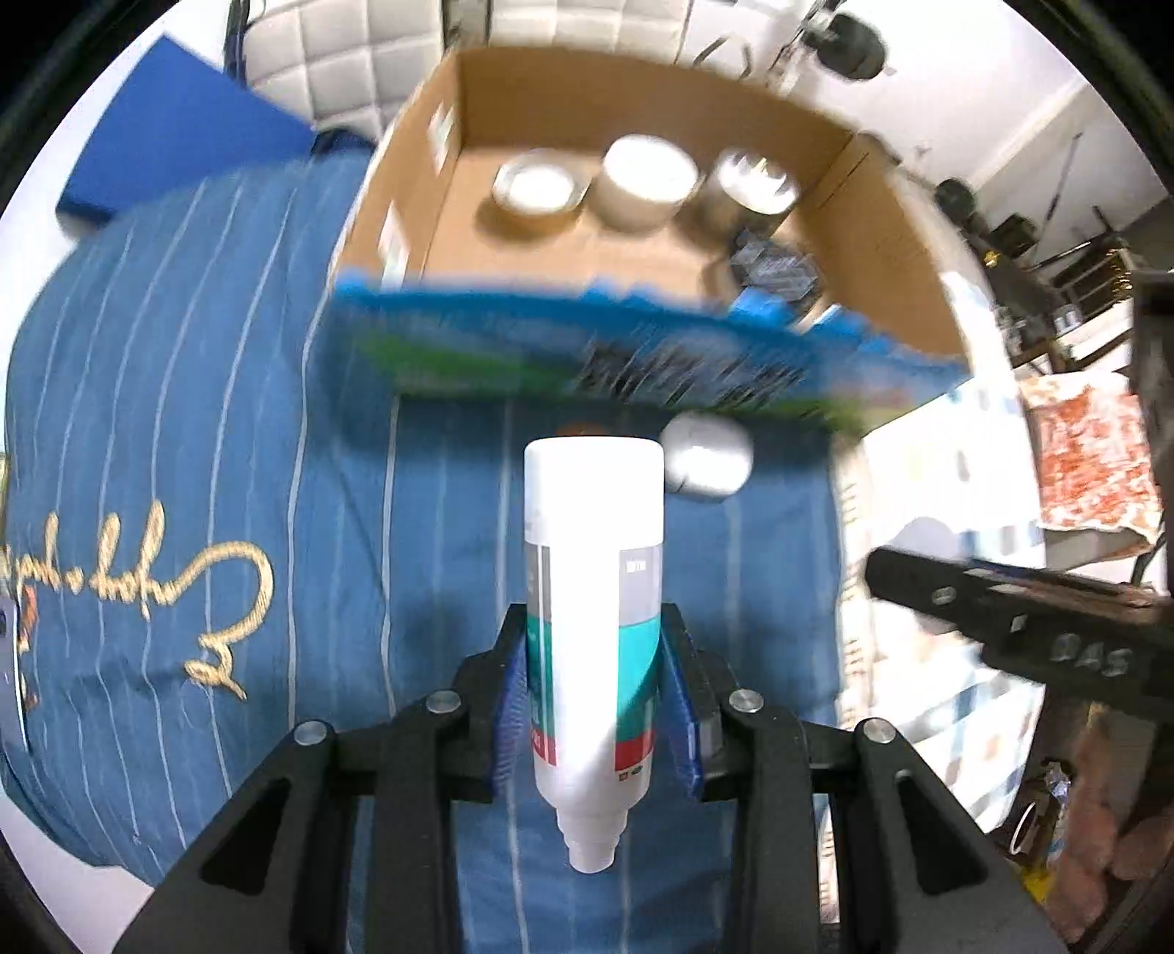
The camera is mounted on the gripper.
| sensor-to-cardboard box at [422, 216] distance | 9 inches |
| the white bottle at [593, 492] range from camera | 3 inches |
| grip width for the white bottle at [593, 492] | 1 inch |
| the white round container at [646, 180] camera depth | 10 inches |
